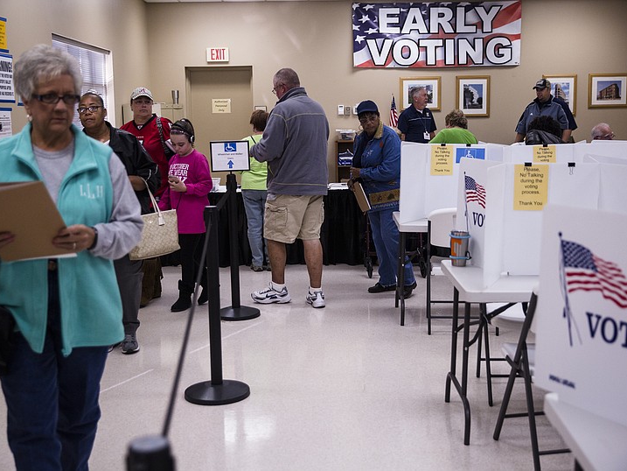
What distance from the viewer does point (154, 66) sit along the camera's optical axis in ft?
32.8

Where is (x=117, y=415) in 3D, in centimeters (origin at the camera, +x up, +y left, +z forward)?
(-87, 95, 339)

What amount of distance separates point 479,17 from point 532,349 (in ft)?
26.2

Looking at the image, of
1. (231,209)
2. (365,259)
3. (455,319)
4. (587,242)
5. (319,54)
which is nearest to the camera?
(587,242)

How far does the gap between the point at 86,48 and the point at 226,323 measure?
384 cm

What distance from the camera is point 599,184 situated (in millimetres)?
3059

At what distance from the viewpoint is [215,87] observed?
10.3 meters

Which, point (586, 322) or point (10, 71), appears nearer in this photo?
point (586, 322)

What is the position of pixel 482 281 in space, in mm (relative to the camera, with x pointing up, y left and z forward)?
(-195, -718, 3010)

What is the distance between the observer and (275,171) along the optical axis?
5.33 meters

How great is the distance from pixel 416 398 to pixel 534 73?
25.3ft

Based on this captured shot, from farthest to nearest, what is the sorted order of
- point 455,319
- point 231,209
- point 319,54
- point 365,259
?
point 319,54 → point 365,259 → point 231,209 → point 455,319

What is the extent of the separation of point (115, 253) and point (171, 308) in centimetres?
347

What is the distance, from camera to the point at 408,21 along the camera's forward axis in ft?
32.6

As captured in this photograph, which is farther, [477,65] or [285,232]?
[477,65]

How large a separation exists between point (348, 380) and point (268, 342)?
85cm

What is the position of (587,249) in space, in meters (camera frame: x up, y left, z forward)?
(-0.03, -0.64, 1.65)

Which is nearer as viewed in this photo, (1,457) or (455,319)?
(1,457)

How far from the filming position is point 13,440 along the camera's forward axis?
198cm

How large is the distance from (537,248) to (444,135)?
13.2 feet

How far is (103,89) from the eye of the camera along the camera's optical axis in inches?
315

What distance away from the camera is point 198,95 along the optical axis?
10299mm

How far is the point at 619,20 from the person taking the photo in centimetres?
1009
